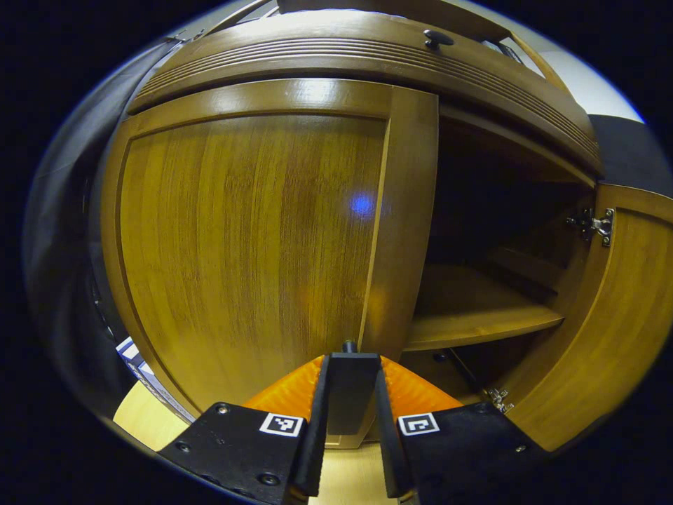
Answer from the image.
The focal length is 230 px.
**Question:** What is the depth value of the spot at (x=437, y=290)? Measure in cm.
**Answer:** Seen from the camera, the spot at (x=437, y=290) lies at a depth of 28.9 cm.

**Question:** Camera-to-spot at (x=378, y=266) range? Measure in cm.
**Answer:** The camera's distance to the spot at (x=378, y=266) comes out to 13.5 cm.

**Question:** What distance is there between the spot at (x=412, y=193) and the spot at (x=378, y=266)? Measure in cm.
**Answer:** Going straight from the spot at (x=412, y=193) to the spot at (x=378, y=266) covers 5.5 cm.

